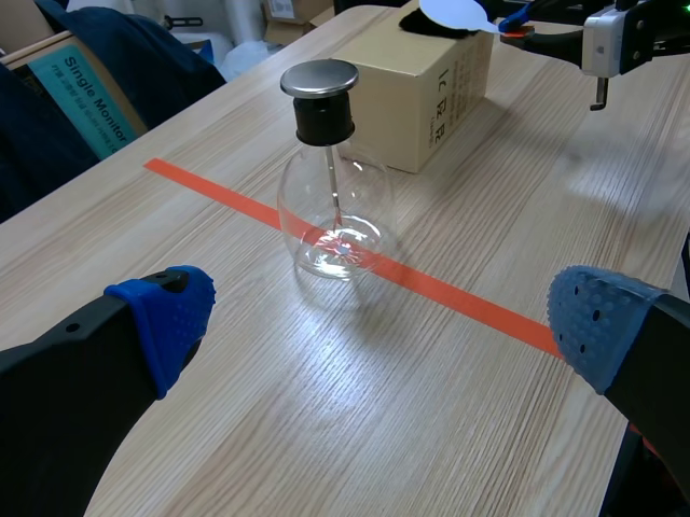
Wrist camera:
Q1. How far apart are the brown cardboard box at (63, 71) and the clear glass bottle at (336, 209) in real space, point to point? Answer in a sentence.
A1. The distance is about 45.9 cm.

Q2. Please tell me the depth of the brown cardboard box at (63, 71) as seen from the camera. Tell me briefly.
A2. Depth: 52.6 cm.

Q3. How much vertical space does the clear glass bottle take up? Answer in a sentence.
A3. Its top is 15.3 cm up.

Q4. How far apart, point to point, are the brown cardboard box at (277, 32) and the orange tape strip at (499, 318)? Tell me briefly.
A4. Around 236.0 cm, point to point.

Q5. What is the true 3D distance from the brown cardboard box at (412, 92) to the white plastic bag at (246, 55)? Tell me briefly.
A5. Straight line: 212.9 cm.

